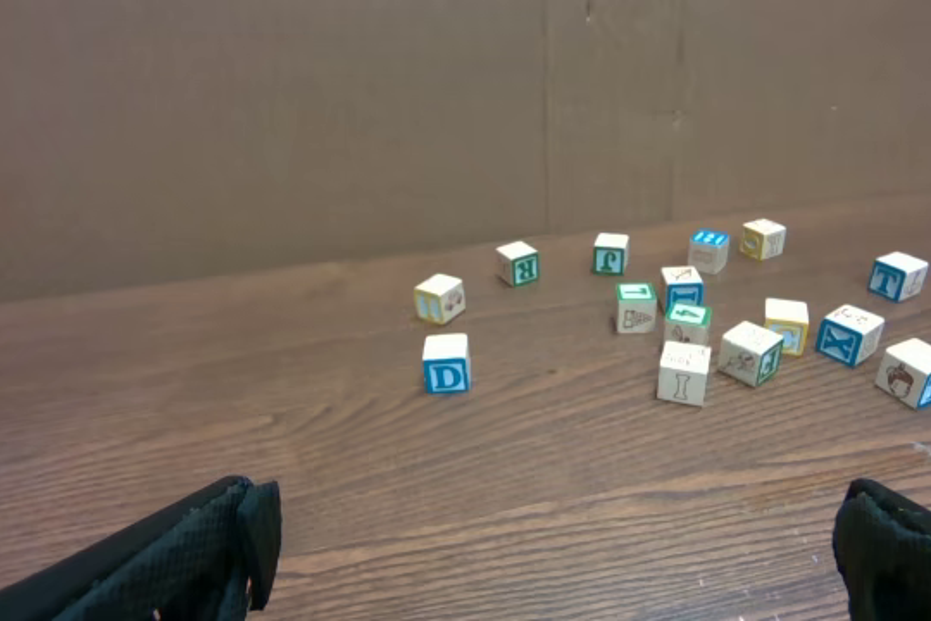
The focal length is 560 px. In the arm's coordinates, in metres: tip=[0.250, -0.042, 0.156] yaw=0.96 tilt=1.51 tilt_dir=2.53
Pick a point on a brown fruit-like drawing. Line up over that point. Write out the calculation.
Brown fruit-like drawing: pixel (900, 380)
Where the gripper would land: below the image
Error right in the image ≈ 0.235 m
Error up in the image ≈ 0.228 m
Image right, in the arm's axes = (cos(yaw), sin(yaw)) = (cos(0.96), sin(0.96)) = (0.574, 0.819)
Image up, in the arm's axes = (-sin(yaw), cos(yaw)) = (-0.819, 0.574)
Move = error right · image right + error up · image up = 0.235 · (0.574, 0.819) + 0.228 · (-0.819, 0.574) = (-0.052, 0.323) m
New position = tip + move = (0.250, -0.042) + (-0.052, 0.323) = (0.198, 0.281) m
Distance to move = √((-0.052)² + 0.323²) = 0.327 m
Lined up to begin with (within 0.02 m)? 0.327 ≥ 0.02, so no
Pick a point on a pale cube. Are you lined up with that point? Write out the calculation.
Pale cube: pixel (750, 351)
Where the gripper would land: below the image
Error right in the image ≈ 0.141 m
Error up in the image ≈ 0.247 m
Image right, in the arm's axes = (cos(yaw), sin(yaw)) = (cos(0.96), sin(0.96)) = (0.574, 0.819)
Image up, in the arm's axes = (-sin(yaw), cos(yaw)) = (-0.819, 0.574)
Move = error right · image right + error up · image up = 0.141 · (0.574, 0.819) + 0.247 · (-0.819, 0.574) = (-0.121, 0.257) m
New position = tip + move = (0.250, -0.042) + (-0.121, 0.257) = (0.129, 0.215) m
Distance to move = √((-0.121)² + 0.257²) = 0.284 m
Lined up (within 0.02 m)? 0.284 ≥ 0.02, so no
